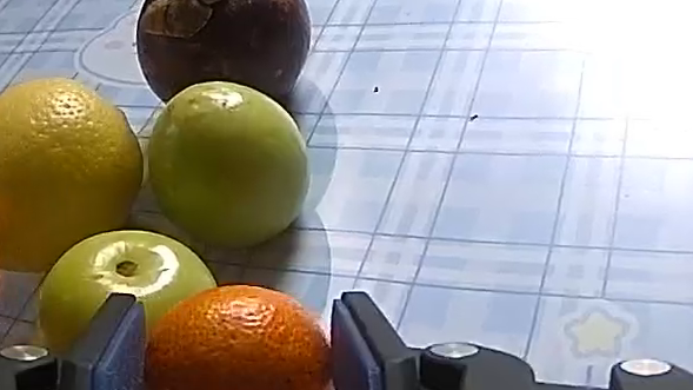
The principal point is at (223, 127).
[request] Relative to the camera, where is the green apple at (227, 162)? Axes are x right, y down, z forward; units are inches.
[reply] [0.0, 0.7, 9.5]
